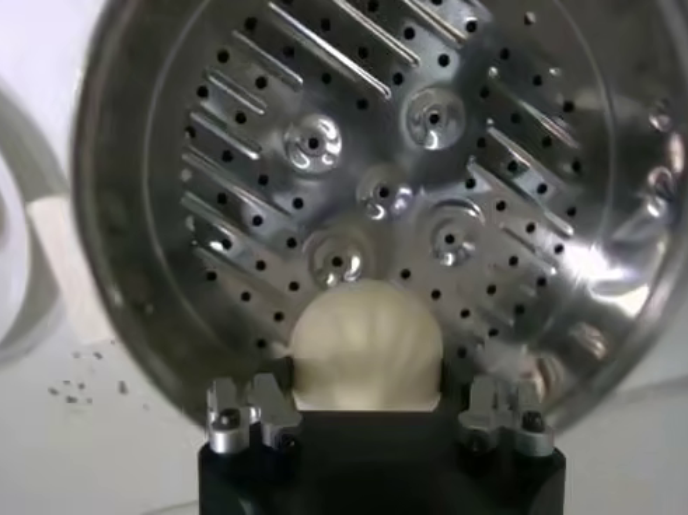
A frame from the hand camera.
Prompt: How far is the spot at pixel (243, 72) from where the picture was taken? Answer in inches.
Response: Measured from the camera, the spot at pixel (243, 72) is 10.1 inches away.

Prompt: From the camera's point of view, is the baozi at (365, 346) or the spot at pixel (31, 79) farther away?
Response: Depth comparison of the spot at pixel (31, 79) and the baozi at (365, 346): the farther is the spot at pixel (31, 79).

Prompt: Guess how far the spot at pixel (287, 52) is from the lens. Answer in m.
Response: Looking through the camera, the spot at pixel (287, 52) is about 0.255 metres away.

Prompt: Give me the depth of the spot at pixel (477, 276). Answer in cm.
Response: Measured from the camera, the spot at pixel (477, 276) is 29.1 centimetres away.

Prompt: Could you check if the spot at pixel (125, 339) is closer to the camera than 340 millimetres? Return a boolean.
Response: true

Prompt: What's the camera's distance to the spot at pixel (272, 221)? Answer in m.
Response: The spot at pixel (272, 221) is at a depth of 0.280 metres.

